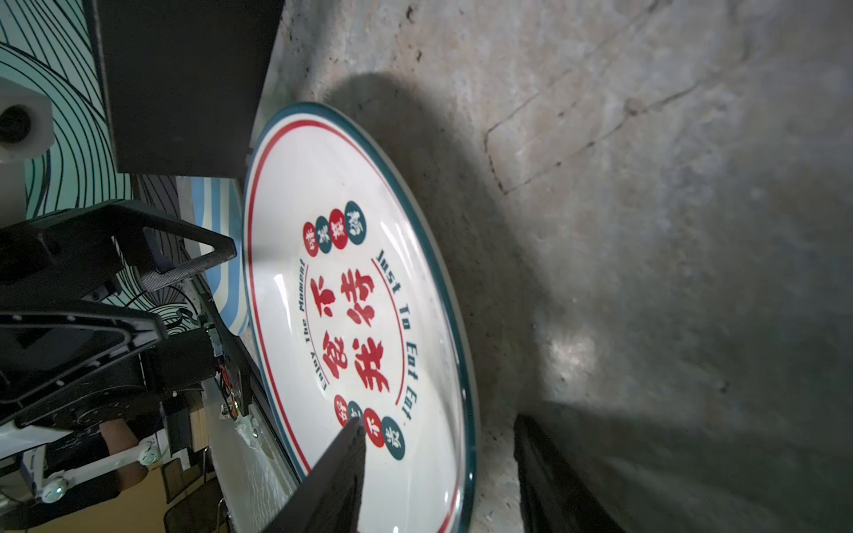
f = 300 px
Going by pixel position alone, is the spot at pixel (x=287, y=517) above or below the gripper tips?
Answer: below
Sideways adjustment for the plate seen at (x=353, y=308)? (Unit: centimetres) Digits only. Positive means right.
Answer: -4
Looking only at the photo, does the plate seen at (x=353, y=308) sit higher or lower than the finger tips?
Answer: higher
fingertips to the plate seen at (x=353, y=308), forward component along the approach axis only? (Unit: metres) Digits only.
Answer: 0.06
